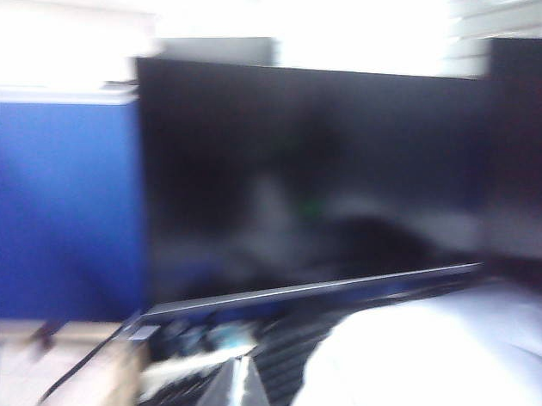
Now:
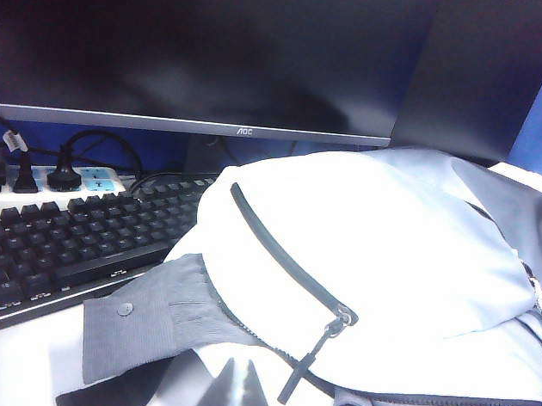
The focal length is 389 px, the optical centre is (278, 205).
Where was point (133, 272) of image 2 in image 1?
out of view
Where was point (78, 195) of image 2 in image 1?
[217, 359]
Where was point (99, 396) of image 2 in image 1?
out of view
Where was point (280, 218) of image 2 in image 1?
[370, 390]
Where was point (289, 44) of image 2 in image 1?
[360, 216]
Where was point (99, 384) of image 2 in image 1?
out of view
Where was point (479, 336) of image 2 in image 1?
out of view
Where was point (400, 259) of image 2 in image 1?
out of view
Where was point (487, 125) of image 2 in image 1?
out of view
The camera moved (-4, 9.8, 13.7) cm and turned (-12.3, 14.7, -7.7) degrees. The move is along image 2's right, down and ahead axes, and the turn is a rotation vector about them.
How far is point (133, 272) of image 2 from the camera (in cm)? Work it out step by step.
Same point in image 1: out of view, so can't triangulate
Depth ≈ 40.3 cm
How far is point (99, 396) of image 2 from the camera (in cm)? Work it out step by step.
Same point in image 1: out of view, so can't triangulate
Depth ≈ 29.5 cm
